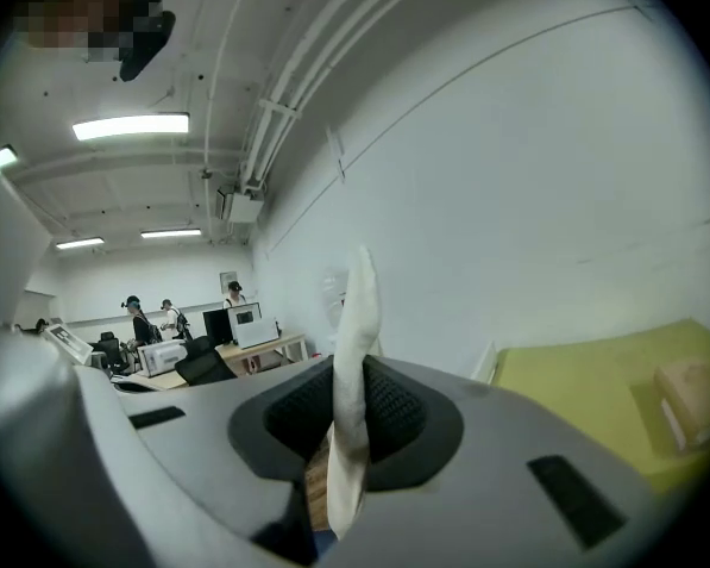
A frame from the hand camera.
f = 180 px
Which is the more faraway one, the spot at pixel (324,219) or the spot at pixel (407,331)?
The spot at pixel (324,219).
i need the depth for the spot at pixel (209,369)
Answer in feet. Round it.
4 feet.
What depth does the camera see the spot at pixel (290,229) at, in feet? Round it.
8 feet.
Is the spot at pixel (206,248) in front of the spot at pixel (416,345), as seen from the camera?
No.
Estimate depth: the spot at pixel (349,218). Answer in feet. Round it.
5 feet.
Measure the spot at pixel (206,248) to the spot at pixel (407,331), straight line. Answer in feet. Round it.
19 feet.
